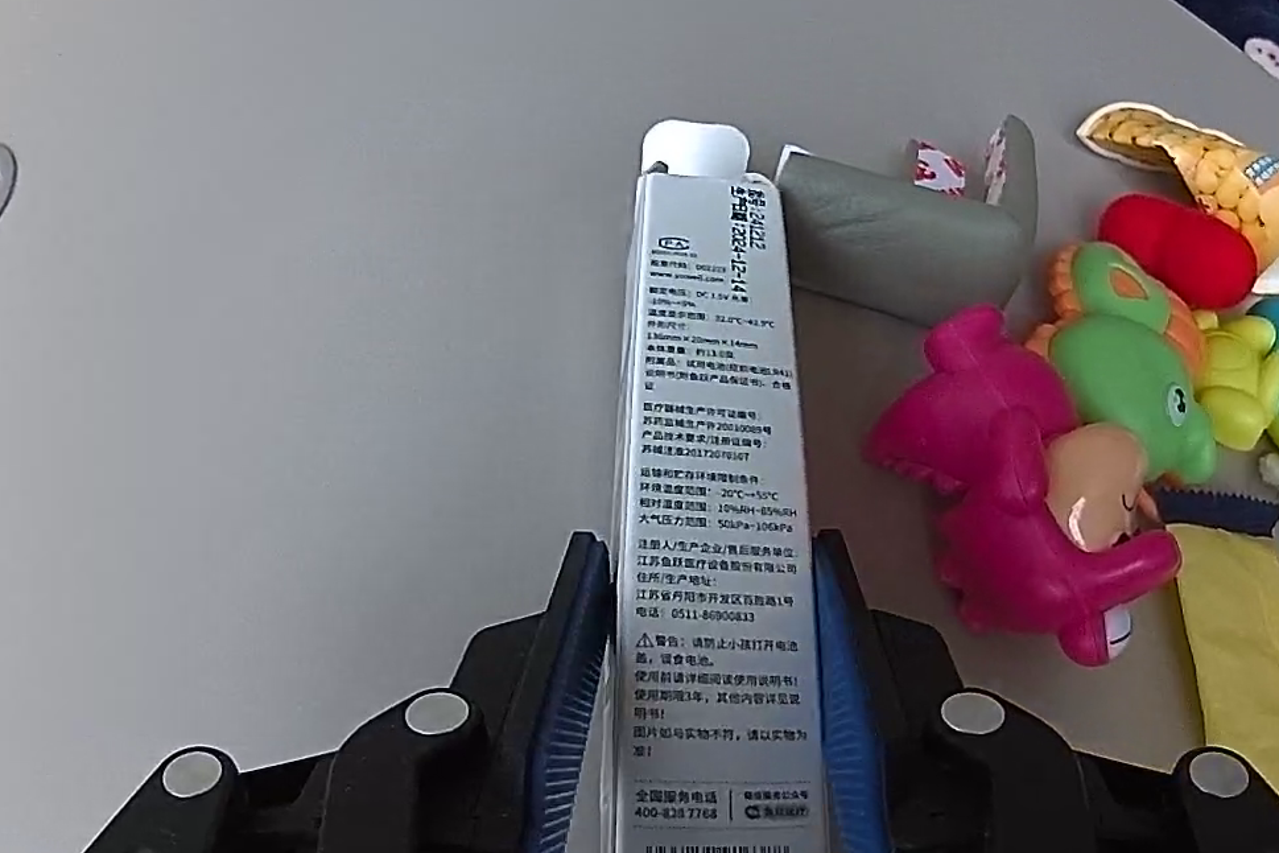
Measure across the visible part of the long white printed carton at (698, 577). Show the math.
Real size ≈ 2.6 cm
Edges: (618, 577), (812, 577)
Apparent size = 812 − 618 = 194 px
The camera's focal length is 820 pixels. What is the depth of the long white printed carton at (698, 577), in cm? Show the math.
Depth = focal length × real size ÷ apparent size = 820 × 2.6 ÷ 194 = 11.0 cm
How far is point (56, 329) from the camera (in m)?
0.141
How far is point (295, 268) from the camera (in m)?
0.163
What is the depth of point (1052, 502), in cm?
12.4
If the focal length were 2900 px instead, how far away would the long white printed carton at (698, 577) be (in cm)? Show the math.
Depth = focal length × real size ÷ apparent size = 2900 × 2.6 ÷ 194 = 38.9 cm
